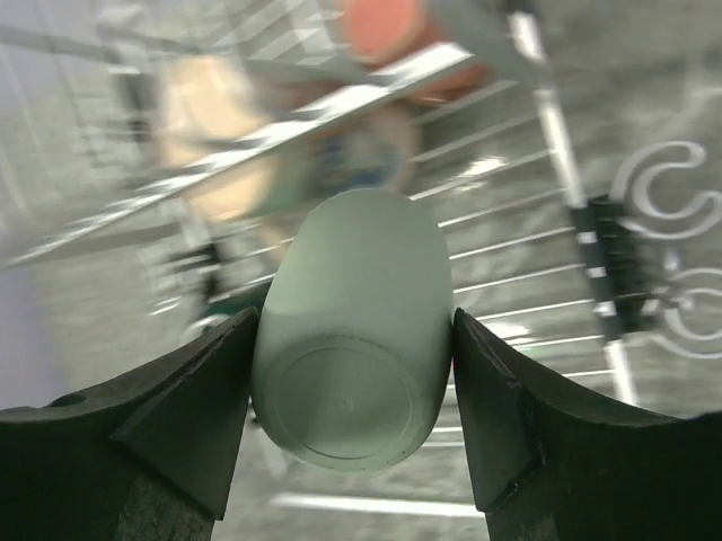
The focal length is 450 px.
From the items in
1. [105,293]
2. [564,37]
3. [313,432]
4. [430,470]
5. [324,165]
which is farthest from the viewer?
[105,293]

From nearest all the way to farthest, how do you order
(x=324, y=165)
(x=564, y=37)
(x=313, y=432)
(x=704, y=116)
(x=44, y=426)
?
(x=44, y=426), (x=313, y=432), (x=324, y=165), (x=704, y=116), (x=564, y=37)

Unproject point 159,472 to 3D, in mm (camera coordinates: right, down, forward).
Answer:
(-39, 38, 80)

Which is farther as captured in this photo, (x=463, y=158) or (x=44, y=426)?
(x=463, y=158)

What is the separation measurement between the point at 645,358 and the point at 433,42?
0.824 ft

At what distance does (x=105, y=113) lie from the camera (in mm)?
503

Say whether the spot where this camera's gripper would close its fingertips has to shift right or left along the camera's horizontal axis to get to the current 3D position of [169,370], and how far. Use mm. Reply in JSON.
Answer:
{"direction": "left", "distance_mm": 37}

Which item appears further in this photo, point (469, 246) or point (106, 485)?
point (469, 246)

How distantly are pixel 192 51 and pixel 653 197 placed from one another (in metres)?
0.414

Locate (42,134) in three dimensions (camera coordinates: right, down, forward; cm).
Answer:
(-42.6, -17.4, 56.9)

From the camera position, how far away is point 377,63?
209 millimetres

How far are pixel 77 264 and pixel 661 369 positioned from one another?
0.678m

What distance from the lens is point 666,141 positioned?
0.879 feet

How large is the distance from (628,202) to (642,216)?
0.013m

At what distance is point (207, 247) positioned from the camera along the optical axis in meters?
0.382

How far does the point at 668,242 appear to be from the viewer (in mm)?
256

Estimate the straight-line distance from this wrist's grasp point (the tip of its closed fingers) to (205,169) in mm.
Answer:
85

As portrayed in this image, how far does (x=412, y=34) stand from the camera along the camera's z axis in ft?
0.651

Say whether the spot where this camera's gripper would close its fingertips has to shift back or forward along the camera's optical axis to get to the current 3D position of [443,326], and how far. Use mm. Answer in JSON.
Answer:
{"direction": "back", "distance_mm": 23}

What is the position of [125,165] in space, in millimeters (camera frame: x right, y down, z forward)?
(-281, -119, 506)

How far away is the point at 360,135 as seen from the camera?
0.236 metres

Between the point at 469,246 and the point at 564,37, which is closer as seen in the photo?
the point at 564,37

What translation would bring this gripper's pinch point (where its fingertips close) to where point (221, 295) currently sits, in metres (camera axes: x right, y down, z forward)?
(-0.126, 0.006, 0.245)

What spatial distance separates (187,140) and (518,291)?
9.78 inches

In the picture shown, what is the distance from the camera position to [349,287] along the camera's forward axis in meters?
0.116

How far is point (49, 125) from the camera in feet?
1.831

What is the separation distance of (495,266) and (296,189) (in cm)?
18.2
